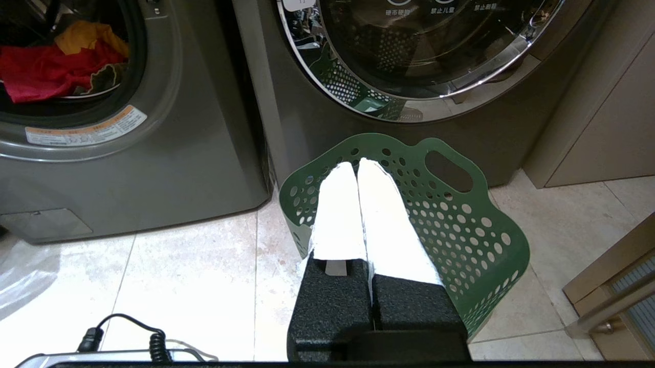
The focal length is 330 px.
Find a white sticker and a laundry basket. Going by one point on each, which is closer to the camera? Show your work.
White sticker: at (89, 136), depth ≈ 66.1 cm
Laundry basket: at (474, 242), depth ≈ 58.4 cm
Depths: 58.4 < 66.1
Closer: laundry basket
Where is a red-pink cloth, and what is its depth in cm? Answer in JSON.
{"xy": [42, 73], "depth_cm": 70.1}
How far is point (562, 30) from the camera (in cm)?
55.6
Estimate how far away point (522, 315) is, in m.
0.683
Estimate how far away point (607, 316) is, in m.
0.545
